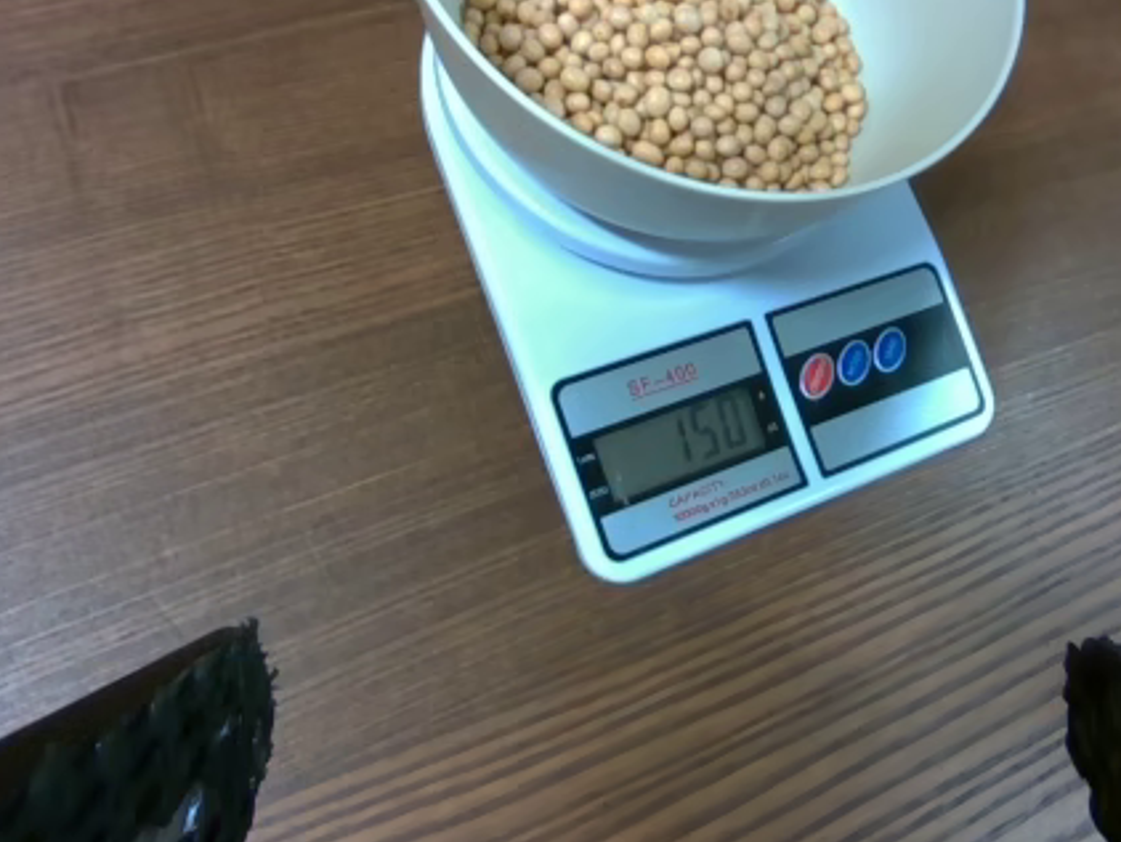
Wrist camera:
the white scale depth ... 27 cm.
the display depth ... 26 cm.
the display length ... 5 cm.
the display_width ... 2 cm.
